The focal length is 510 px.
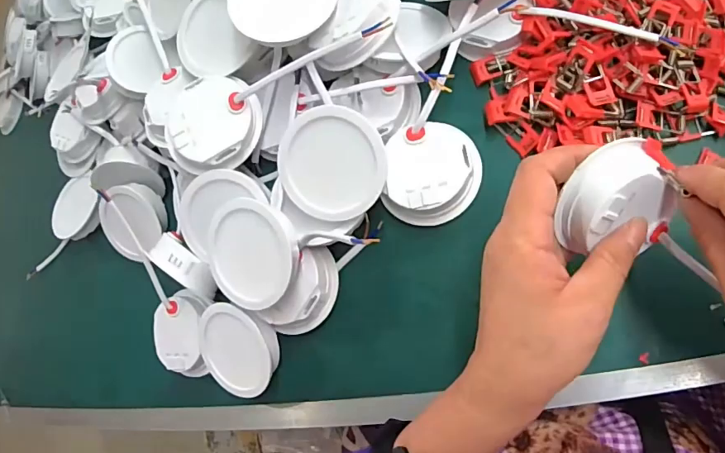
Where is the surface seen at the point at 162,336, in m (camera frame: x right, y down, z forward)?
(-0.172, 0.084, 0.398)

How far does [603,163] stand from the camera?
217mm

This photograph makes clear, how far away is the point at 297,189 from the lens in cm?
32.6

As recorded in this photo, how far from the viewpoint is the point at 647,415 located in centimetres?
29.5

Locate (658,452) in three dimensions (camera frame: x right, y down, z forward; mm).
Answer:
(188, 148, 266)

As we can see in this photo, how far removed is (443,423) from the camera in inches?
9.05

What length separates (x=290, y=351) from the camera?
0.37 metres

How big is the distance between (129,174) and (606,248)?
40.5 cm

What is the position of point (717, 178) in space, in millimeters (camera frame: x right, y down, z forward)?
(147, -25, 177)

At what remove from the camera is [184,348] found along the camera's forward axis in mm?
386

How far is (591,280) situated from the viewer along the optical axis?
0.21 metres

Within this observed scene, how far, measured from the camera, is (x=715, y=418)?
1.067 ft

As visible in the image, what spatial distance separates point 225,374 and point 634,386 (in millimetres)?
296

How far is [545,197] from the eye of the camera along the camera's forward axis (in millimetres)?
214
